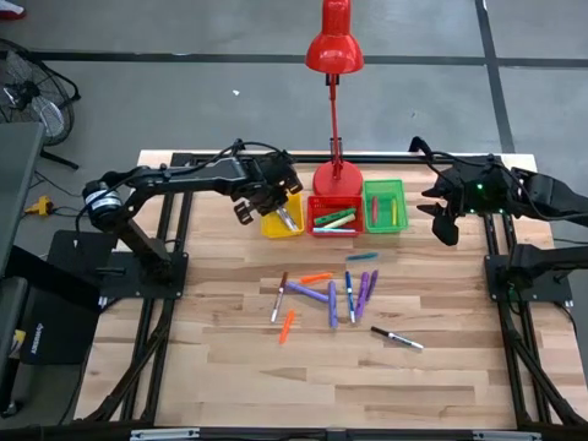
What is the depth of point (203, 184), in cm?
76.3
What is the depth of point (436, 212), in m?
0.805
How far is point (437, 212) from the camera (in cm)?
80.8
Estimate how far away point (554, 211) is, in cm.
66.8
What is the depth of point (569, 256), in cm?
82.8
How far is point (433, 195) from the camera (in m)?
0.869
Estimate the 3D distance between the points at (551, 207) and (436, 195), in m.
0.249
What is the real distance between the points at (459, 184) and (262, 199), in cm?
43.8
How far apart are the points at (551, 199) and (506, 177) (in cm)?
8.4
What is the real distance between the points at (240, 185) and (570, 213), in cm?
61.5
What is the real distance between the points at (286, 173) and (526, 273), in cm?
59.8
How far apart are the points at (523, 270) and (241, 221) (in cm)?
67.7
